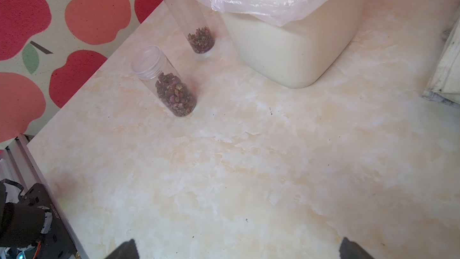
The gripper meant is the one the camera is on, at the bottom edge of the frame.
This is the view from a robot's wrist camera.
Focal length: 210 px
When the small short jar seen at <153, 69> and the white bin seen at <291, 53> are compared by distance to the fingertips, the closer is the white bin.
